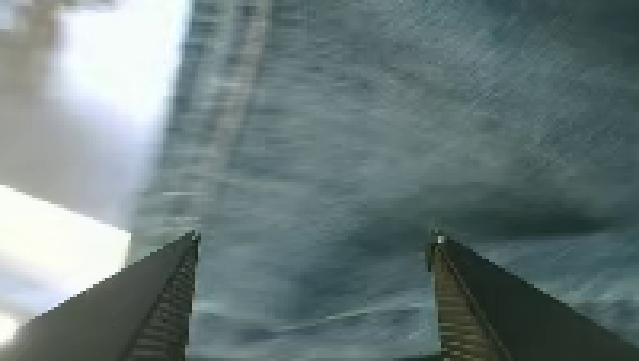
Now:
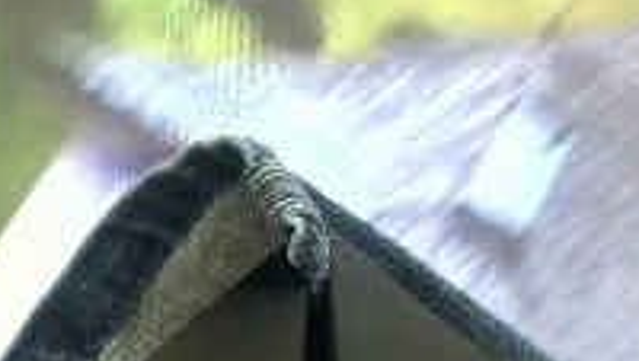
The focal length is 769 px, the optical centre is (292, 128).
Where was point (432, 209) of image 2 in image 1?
out of view
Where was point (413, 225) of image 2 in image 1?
out of view
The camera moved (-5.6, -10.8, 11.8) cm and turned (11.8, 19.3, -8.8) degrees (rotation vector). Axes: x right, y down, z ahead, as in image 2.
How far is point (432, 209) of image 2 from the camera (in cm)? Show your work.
Same point in image 1: out of view, so can't triangulate
Depth by eye ≈ 21.3 cm
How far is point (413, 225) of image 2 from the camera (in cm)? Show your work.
Same point in image 1: out of view, so can't triangulate
Depth by eye ≈ 21.2 cm
